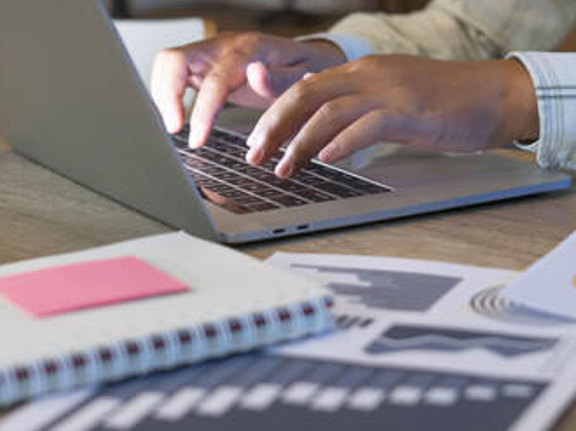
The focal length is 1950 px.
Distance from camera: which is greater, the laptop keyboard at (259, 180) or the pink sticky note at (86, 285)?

the laptop keyboard

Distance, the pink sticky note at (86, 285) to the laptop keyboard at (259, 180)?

about 23 cm

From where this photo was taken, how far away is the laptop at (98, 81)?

about 97 cm

